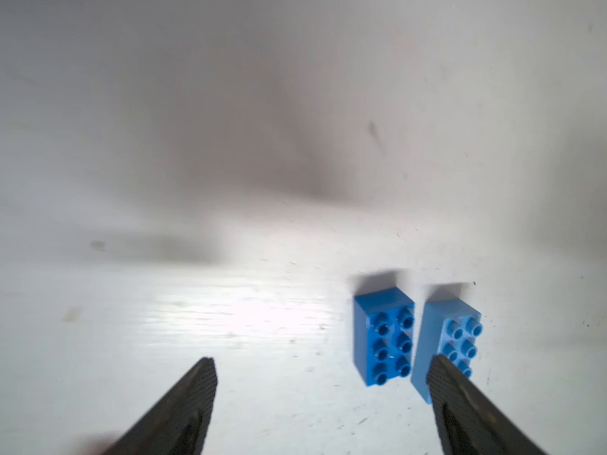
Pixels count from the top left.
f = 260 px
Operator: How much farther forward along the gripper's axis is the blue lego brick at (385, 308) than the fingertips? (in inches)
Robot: Approximately 1.8in.
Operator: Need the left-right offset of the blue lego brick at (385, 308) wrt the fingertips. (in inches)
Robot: 1.5in to the right.
